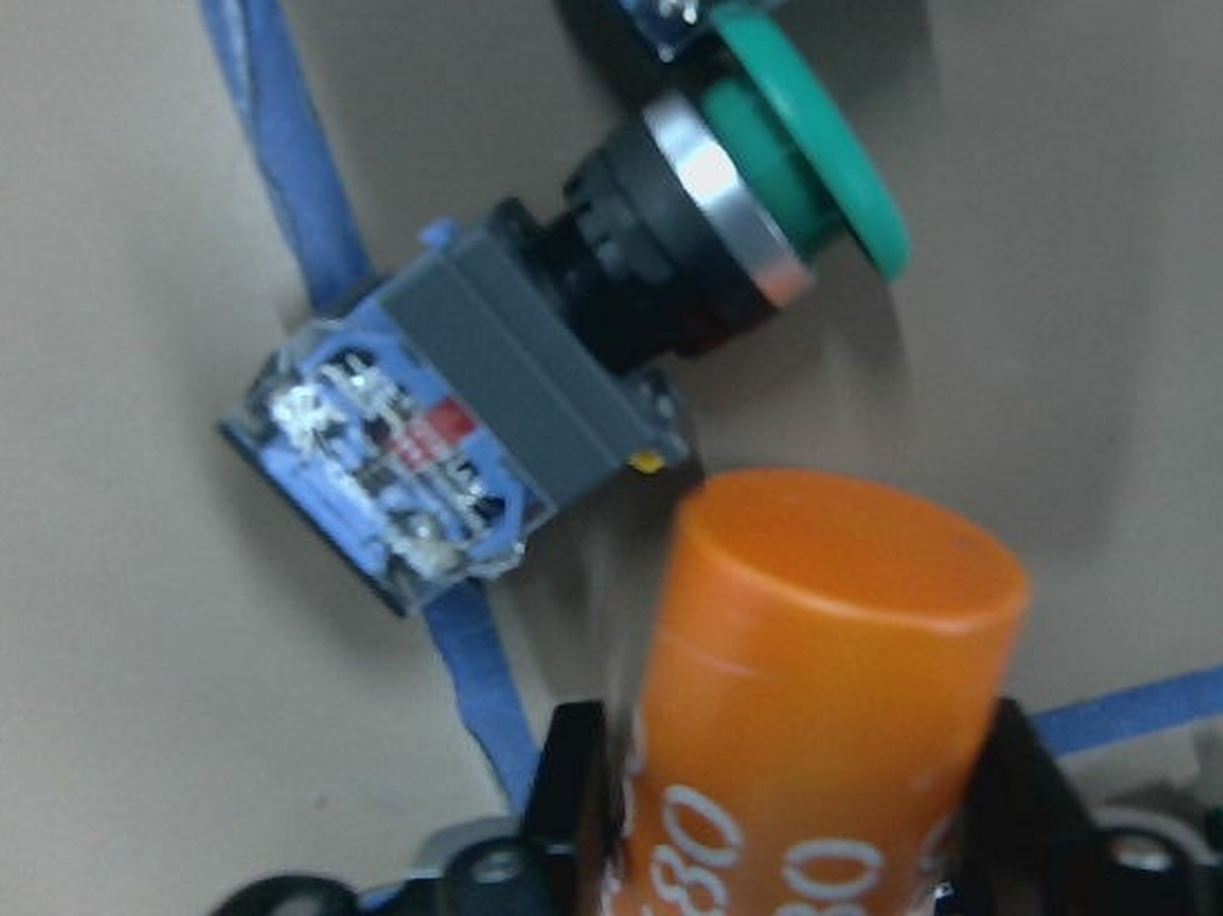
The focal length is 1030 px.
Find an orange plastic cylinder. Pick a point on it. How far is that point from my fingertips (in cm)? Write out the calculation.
Where the fingertips would meet: pixel (782, 756), depth ≈ 16.0 cm
Orange plastic cylinder: pixel (841, 616), depth ≈ 11.3 cm
Forward = object depth - fingertip depth = 11.3 - 16.0 = -4.7 cm
Right of the fingertips ≈ 0.3 cm
Down from the fingertips ≈ -3.2 cm
Straight-line distance = sqrt(forward^2 + right^2 + down^2) = sqrt((-4.7)^2 + 0.3^2 + (-3.2)^2) = 5.7 cm
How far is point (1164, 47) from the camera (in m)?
0.14
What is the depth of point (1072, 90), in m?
0.14
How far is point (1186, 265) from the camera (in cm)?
15.4
